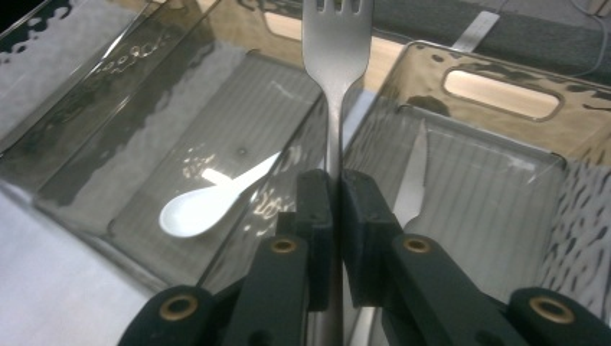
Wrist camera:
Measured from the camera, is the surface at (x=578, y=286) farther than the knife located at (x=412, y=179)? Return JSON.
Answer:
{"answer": false}
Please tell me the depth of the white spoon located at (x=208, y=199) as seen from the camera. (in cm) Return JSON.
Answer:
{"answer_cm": 27.2}
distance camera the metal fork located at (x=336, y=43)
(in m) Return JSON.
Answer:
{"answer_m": 0.113}
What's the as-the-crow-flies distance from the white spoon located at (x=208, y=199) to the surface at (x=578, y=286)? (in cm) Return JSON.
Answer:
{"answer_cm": 26.2}
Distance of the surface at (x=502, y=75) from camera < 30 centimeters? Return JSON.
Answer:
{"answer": true}
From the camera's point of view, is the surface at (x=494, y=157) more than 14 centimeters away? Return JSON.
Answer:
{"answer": true}
